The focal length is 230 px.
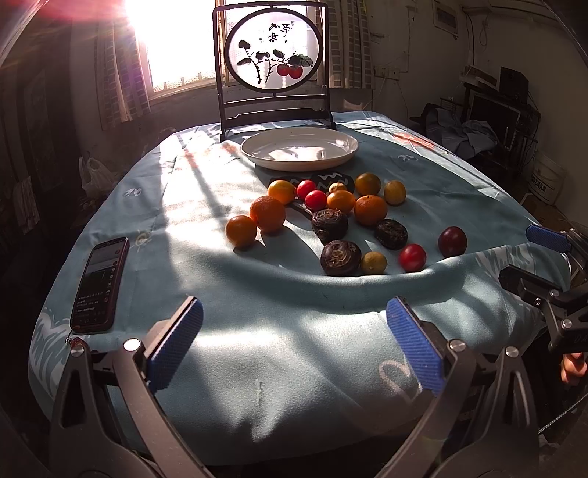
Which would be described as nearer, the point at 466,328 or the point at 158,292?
the point at 466,328

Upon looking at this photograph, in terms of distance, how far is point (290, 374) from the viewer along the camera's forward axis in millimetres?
140

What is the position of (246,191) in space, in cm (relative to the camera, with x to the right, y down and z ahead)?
(-8.1, -7.2, 37.6)

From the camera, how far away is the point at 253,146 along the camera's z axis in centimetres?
49.8

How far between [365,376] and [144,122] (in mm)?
1548

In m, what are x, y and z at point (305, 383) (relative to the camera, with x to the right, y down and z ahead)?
(0.008, 0.105, 0.134)

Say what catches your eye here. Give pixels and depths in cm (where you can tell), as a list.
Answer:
- dark red plum (452,241): 22.4 cm
- empty white plate (300,149): 50.4 cm
- dark stand (274,63): 55.6 cm
- phone (100,278)

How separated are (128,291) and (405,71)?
1761 millimetres

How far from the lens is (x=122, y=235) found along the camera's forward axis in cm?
29.2

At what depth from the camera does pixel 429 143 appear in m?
0.571

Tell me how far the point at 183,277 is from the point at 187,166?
329 mm

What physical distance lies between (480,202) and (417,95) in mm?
1398

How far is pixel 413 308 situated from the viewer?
0.181 meters

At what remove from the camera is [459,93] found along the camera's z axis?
112.9cm

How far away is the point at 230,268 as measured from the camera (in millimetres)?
236

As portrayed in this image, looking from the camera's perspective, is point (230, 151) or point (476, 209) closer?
point (476, 209)

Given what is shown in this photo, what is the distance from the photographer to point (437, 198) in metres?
0.338

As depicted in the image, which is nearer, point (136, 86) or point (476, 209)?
point (476, 209)
